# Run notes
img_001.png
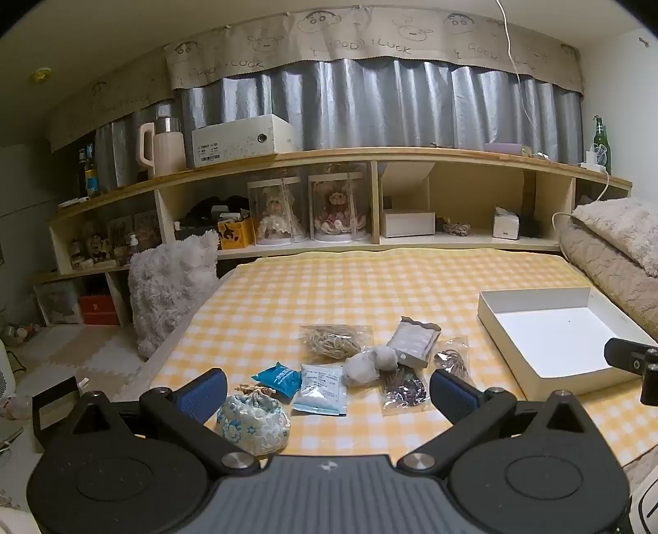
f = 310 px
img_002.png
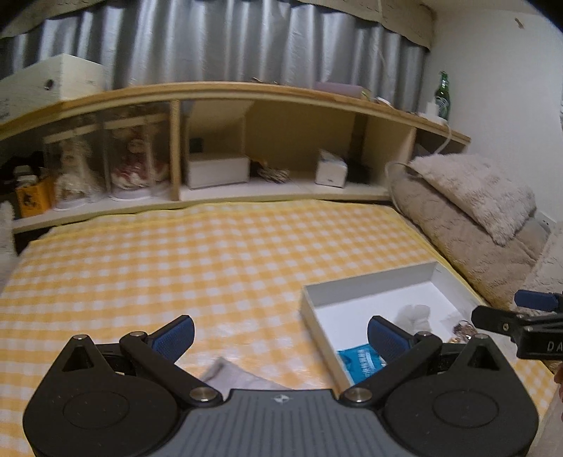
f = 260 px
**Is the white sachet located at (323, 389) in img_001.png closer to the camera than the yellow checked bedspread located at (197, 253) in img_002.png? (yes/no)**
Yes.

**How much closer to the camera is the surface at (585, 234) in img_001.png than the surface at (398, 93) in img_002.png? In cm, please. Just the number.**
23.0

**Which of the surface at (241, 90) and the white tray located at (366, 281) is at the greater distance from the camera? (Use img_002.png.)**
surface at (241, 90)

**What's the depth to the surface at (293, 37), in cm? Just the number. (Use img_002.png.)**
68.6

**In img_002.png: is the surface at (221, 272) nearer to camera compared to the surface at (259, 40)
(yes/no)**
Yes.

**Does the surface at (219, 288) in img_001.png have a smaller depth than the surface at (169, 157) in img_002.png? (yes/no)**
No.

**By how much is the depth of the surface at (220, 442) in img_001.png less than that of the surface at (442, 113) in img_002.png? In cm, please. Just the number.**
73.8

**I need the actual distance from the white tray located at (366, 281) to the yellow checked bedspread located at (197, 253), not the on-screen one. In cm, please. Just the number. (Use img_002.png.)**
31.1

